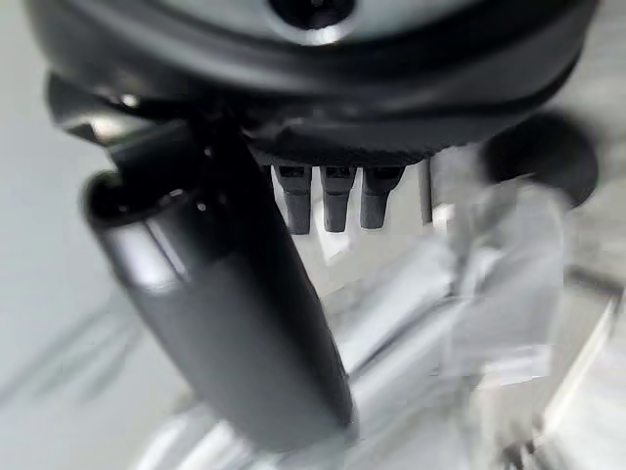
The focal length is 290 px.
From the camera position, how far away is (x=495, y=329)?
11.93 inches

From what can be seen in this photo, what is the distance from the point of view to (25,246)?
1.319 ft

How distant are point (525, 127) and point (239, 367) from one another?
0.792 m

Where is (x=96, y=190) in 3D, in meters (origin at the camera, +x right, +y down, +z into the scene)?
(-0.038, -0.010, 0.052)

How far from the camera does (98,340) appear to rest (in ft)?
1.641

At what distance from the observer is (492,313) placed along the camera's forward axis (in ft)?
1.012

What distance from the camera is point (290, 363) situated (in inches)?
2.75

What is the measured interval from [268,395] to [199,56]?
2.75 inches

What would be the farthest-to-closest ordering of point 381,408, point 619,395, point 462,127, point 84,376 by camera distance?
point 619,395
point 84,376
point 381,408
point 462,127

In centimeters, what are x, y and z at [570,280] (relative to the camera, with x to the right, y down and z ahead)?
(61.3, 8.3, 69.9)

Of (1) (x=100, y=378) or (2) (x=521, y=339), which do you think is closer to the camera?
(2) (x=521, y=339)

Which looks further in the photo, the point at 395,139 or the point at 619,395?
the point at 619,395

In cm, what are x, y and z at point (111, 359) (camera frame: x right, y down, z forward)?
(-35.5, 20.3, 52.6)

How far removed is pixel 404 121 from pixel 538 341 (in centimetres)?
35.6

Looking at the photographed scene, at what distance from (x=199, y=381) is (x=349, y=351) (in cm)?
22.6

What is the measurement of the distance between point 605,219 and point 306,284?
837 mm

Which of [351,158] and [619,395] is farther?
[619,395]

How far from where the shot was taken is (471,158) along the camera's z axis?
0.787m

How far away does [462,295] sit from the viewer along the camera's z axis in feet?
0.972

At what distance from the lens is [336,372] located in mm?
85

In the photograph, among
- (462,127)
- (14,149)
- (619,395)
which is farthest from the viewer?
(619,395)

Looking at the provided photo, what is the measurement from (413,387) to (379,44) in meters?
0.294

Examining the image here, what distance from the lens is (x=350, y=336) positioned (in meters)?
0.276
